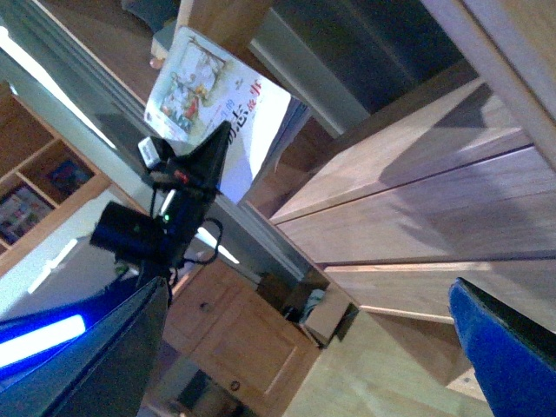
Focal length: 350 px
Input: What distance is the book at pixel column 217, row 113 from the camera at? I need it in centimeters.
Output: 39.6 cm
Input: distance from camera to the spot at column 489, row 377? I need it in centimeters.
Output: 8.4 cm
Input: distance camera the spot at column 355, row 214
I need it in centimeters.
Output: 55.3 cm
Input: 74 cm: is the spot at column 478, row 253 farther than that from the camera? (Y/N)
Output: N
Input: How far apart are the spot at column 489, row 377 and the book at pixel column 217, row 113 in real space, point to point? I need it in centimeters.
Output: 36.9 cm
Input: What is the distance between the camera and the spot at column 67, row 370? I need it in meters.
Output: 0.064 m
